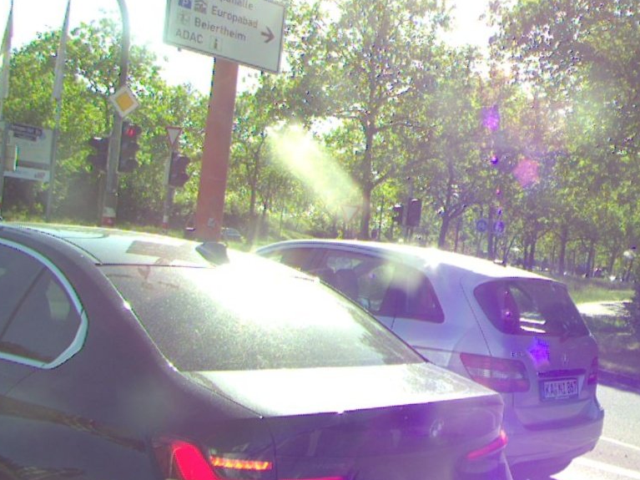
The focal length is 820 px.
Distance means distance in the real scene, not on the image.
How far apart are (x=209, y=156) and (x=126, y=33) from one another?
1398 cm

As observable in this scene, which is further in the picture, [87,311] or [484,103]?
[484,103]

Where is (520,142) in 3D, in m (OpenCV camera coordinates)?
(7.75, -3.69, 31.38)

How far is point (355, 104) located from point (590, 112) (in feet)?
32.9

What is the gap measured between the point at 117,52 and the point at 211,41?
2950cm

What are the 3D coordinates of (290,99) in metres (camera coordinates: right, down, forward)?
(-1.08, -5.90, 37.53)

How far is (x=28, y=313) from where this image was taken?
3.19 metres

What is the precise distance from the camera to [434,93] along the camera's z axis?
33.5 meters

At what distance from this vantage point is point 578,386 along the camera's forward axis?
5423mm

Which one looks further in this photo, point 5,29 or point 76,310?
point 5,29

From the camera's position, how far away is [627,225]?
7287 centimetres

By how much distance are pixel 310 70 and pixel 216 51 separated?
22.1 meters

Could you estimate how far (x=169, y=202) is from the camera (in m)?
80.6

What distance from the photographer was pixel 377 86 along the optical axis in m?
33.7

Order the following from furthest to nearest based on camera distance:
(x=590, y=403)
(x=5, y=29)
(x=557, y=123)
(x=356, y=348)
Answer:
(x=5, y=29) → (x=557, y=123) → (x=590, y=403) → (x=356, y=348)

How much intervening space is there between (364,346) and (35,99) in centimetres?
6402

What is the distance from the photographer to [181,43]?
1344cm

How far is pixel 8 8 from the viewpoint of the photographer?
133ft

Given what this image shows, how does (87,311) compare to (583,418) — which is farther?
(583,418)

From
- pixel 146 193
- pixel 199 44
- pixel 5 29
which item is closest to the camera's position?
pixel 199 44

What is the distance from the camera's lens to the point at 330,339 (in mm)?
3258

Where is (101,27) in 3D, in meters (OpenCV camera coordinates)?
(-10.13, -9.79, 43.45)

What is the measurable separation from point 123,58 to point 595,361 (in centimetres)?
3933
